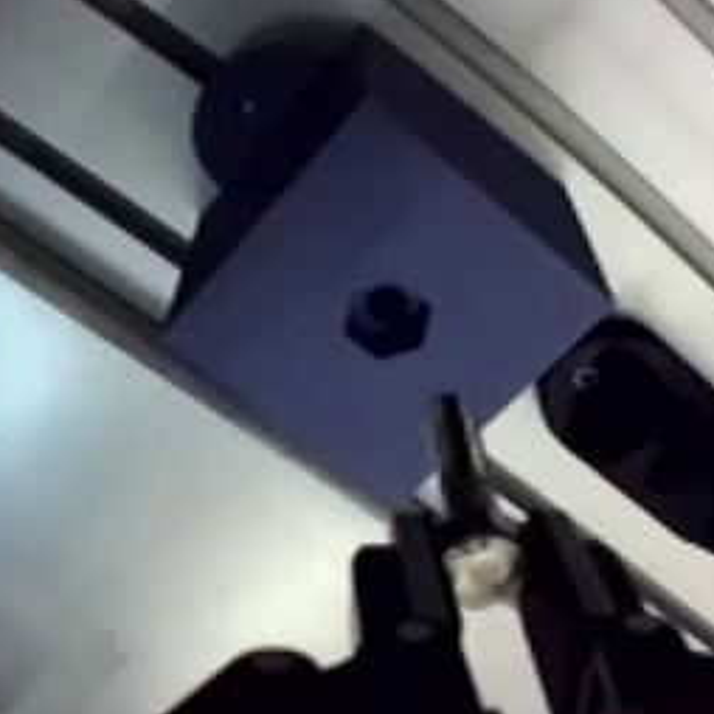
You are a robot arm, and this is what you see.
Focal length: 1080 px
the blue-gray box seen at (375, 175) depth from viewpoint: 0.22 meters.
